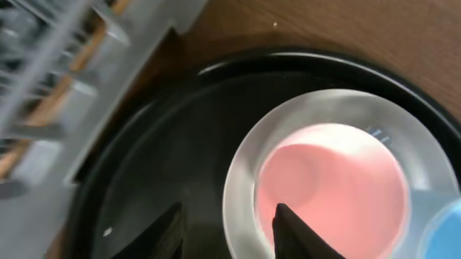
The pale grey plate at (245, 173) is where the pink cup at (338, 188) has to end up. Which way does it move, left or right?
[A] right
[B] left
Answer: B
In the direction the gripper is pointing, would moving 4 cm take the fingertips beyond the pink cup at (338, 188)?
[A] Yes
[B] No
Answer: B
